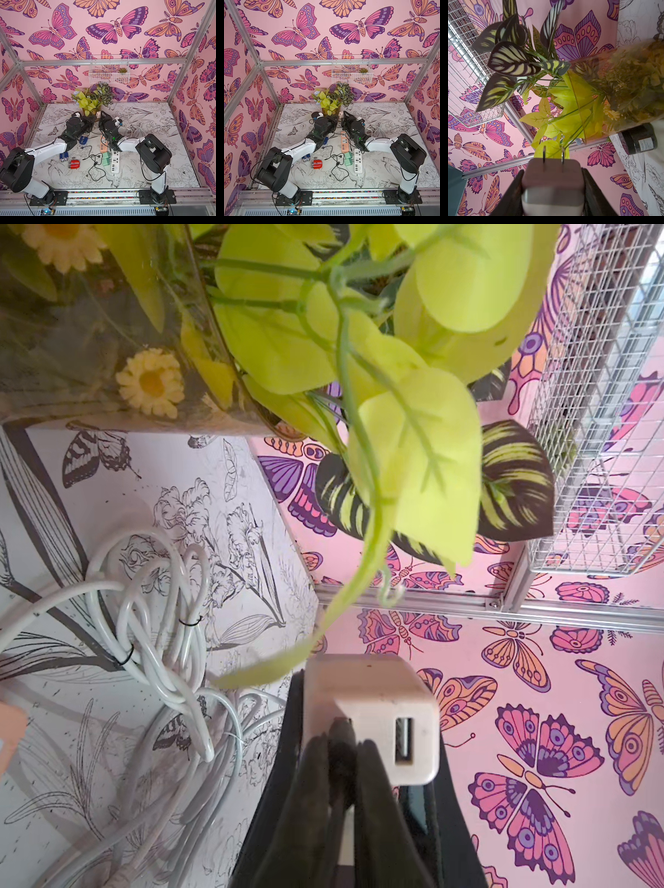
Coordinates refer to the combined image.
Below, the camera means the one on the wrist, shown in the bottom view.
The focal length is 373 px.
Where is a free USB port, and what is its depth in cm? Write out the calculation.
Pixel: (400, 741)
Edges: (403, 763), (405, 718)
Size in pixels = sqrt((405 - 403)^2 + (763 - 718)^2) = 45 px
True size ≈ 1.3 cm
Depth = focal length * true size / size in pixels = 373 * 1.3 / 45 = 10.8 cm
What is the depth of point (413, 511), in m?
0.09
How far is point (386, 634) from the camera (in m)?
0.79
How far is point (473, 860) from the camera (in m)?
0.11
